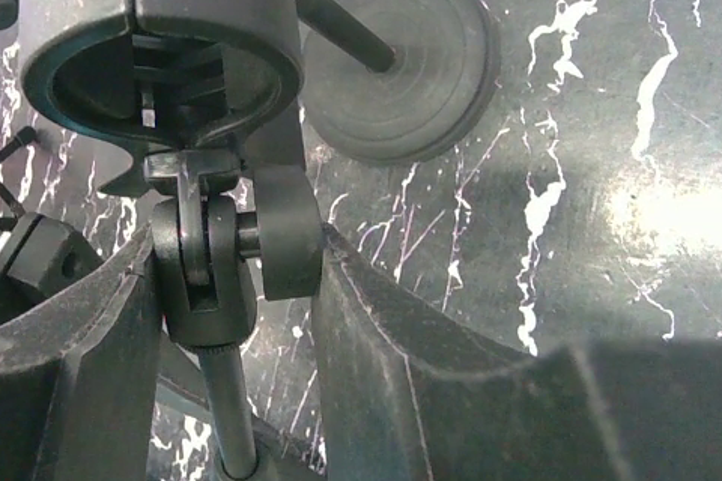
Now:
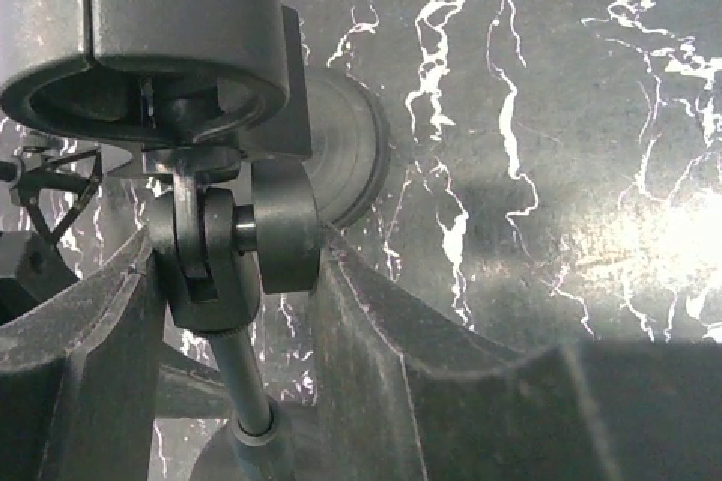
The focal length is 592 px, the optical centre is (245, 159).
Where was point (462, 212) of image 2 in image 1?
[559, 180]
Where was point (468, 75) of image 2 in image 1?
[619, 21]
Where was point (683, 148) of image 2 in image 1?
out of view
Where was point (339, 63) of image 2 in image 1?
out of view
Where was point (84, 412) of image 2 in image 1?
on the gripper
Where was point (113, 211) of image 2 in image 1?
hidden
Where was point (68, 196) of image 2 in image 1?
hidden
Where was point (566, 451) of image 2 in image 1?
on the gripper
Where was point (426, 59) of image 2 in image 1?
out of view
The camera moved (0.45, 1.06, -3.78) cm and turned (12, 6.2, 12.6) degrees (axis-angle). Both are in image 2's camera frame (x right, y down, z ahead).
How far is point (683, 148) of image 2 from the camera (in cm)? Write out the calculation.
Same point in image 1: out of view, so can't triangulate
Depth by eye ≈ 28.1 cm
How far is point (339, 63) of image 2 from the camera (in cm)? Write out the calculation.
Same point in image 1: out of view, so can't triangulate
Depth by eye ≈ 39.1 cm
